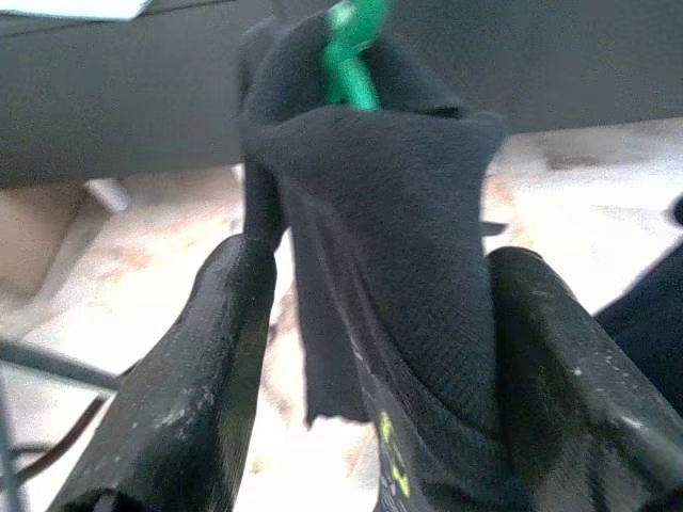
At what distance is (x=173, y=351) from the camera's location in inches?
2.41

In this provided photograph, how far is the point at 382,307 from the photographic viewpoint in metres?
0.07

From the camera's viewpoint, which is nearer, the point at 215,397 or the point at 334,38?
the point at 215,397

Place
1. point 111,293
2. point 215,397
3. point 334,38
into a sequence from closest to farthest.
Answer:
point 215,397 < point 334,38 < point 111,293

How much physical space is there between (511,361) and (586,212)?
106.0 cm

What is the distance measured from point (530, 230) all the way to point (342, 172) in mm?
1009

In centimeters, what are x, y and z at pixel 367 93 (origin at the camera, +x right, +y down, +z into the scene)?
(0.4, -3.3, 8.7)

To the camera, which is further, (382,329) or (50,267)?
(50,267)

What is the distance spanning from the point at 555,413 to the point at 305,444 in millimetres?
787

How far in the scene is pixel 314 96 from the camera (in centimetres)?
9.4

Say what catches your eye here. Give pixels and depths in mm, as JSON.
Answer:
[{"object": "black cloth", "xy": [395, 236], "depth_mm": 68}, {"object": "green hook", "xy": [353, 53], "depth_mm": 92}]

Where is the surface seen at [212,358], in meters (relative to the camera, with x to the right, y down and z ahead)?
(-0.019, 0.014, 0.061)

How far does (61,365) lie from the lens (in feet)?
1.25

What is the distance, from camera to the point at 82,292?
40.34 inches

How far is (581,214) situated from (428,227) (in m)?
1.06

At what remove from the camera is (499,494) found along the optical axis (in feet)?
0.23

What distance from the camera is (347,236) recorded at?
0.242 feet

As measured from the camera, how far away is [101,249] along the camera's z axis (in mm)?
1094
